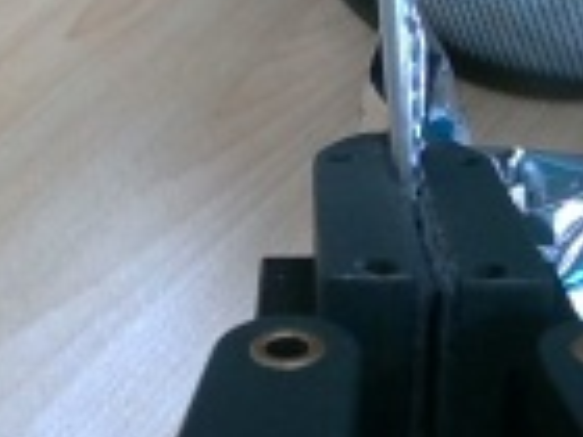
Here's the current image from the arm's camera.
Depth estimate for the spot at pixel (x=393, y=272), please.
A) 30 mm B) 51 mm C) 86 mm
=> C
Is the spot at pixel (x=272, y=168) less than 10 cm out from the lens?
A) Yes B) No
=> B
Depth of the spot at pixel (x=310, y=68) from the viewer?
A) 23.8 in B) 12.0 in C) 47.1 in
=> B
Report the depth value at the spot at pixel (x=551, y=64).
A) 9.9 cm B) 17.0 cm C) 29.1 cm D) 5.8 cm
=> C
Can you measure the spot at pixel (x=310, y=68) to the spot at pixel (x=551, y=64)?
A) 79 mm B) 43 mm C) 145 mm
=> A
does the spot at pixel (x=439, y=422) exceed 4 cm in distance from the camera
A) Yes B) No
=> A
